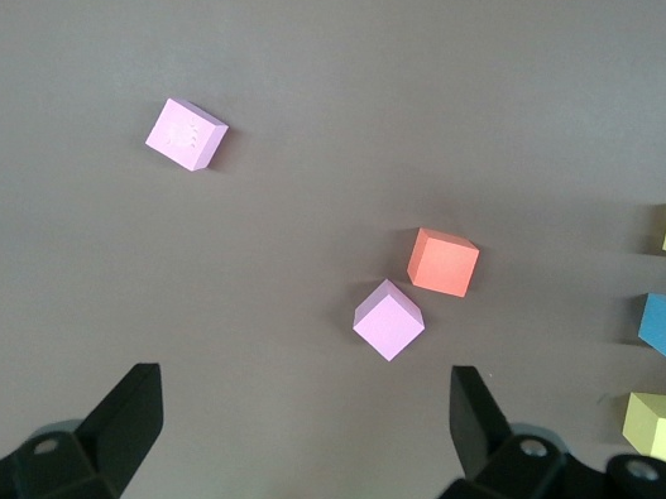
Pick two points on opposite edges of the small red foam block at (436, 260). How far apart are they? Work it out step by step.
Real size ~ 7.3 cm
Edge pixels: (412, 255), (473, 270)
Apparent size = sqrt((473 - 412)**2 + (270 - 255)**2) = 63 px
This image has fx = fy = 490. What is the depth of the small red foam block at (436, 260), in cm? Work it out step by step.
Depth = focal length * real size / apparent size = 490 * 7.3 / 63 = 56.8 cm
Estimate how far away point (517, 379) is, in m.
0.649
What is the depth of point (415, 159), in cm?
61.0
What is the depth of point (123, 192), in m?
0.630
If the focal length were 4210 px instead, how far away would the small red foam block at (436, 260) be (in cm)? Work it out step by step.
Depth = focal length * real size / apparent size = 4210 * 7.3 / 63 = 487.8 cm
